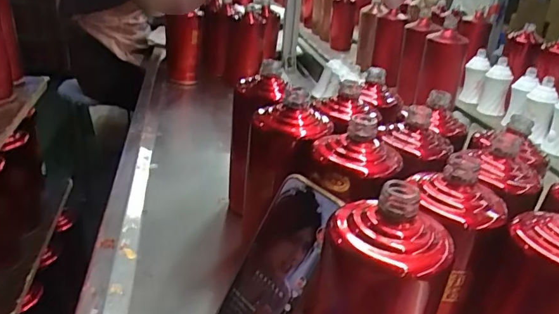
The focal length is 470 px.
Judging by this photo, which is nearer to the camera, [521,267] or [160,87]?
[521,267]

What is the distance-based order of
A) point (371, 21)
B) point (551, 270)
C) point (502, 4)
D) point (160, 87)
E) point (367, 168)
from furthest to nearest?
1. point (502, 4)
2. point (371, 21)
3. point (160, 87)
4. point (367, 168)
5. point (551, 270)

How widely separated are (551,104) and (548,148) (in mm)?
72

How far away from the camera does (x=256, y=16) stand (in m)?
0.96

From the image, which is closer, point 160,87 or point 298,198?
point 298,198

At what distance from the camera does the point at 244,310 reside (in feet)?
1.34

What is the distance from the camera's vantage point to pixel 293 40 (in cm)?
131.5

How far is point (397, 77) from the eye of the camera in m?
1.06

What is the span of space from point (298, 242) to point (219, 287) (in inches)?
5.14

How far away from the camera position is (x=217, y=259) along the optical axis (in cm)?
52.3

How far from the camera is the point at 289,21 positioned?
1268 mm

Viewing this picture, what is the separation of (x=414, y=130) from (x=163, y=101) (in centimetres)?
61.5

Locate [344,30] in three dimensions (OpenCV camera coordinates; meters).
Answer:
(0.188, -0.366, 1.346)

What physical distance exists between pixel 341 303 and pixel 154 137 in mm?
523

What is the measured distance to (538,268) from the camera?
314 millimetres

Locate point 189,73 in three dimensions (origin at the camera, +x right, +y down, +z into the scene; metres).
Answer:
(-0.181, -0.171, 0.974)

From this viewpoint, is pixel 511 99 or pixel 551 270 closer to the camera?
pixel 551 270

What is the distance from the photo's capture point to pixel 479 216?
1.089 ft

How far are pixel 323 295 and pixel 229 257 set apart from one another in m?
0.19

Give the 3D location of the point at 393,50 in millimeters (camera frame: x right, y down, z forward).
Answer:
(259, -241, 1054)

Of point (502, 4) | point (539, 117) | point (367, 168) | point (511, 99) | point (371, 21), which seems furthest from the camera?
point (502, 4)

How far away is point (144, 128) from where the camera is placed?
0.77 metres

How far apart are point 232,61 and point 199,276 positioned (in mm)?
615
